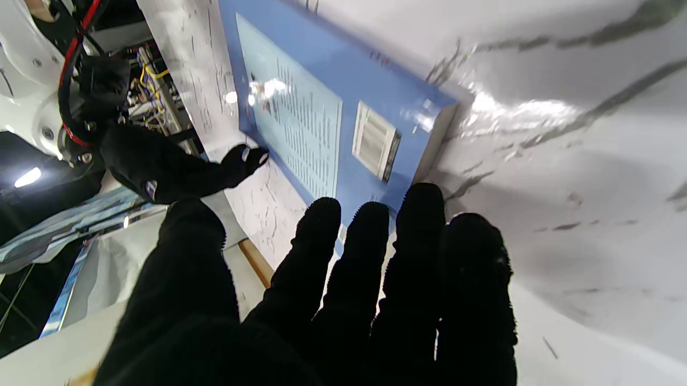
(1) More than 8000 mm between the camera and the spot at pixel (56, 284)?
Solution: No
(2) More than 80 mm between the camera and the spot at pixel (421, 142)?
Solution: Yes
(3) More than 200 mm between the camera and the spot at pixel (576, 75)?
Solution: No
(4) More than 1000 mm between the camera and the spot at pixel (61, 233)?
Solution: Yes
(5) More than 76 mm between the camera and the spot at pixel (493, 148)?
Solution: Yes
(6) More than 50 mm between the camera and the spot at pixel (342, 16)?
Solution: Yes
